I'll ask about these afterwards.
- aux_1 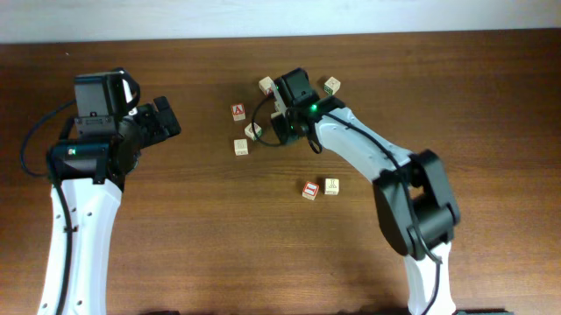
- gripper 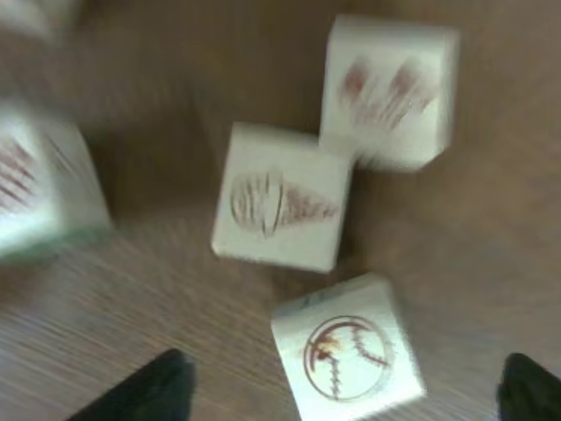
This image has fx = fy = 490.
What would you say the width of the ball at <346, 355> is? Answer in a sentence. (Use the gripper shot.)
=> It's about 21 mm across.
